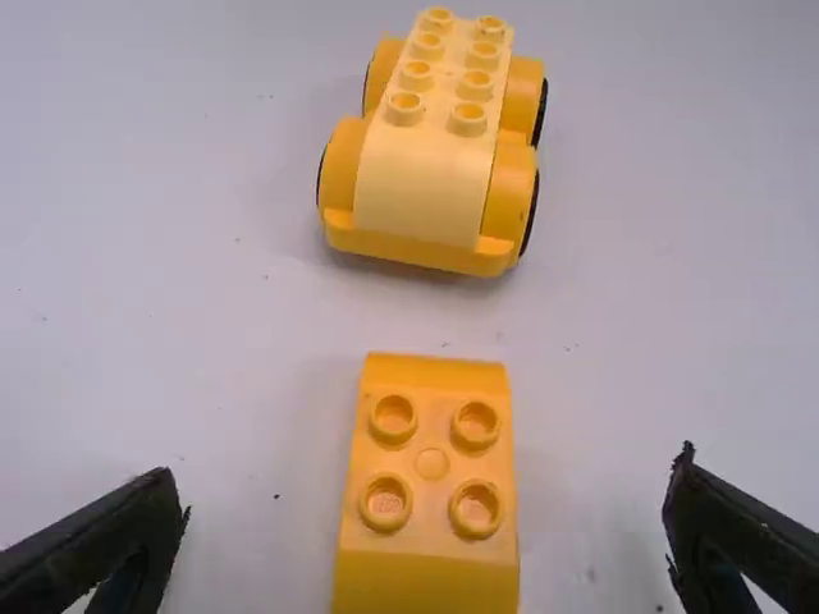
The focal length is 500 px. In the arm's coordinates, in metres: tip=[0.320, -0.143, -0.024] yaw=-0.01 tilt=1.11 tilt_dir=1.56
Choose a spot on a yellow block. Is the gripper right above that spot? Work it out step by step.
Yellow block: pixel (428, 536)
Spot straight below the gripper: (423, 493)
Gap right in the image: about 0.001 m
Gap up in the image: about -0.009 m
Image right, in the arm's axes = (cos(yaw), sin(yaw)) = (cos(-0.01), sin(-0.01)) = (1.000, -0.010)
Image up, in the arm's axes = (-sin(yaw), cos(yaw)) = (0.010, 1.000)
Move = gap right * image right + gap up * image up = 0.001 * (1.000, -0.010) + (-0.009) * (0.010, 1.000) = (0.001, -0.009) m
Goal = tip + move = (0.320, -0.143) + (0.001, -0.009) = (0.321, -0.152) m
Distance to move = sqrt(0.001^2 + (-0.009)^2) = 0.009 m
Lined up (within 0.02 m)? 0.009 < 0.02, so yes
